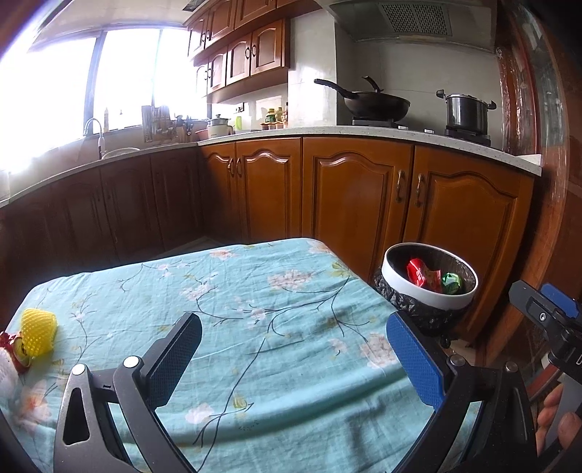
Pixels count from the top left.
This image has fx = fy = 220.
Between the point at <380, 171> and the point at <466, 291>, the one that comes first in depth is the point at <466, 291>.
Between the point at <126, 212> and the point at <456, 169>, the one that comes first in depth is the point at <456, 169>.
Between the point at <143, 211> and the point at <335, 438>, the one that comes first in depth is the point at <335, 438>.
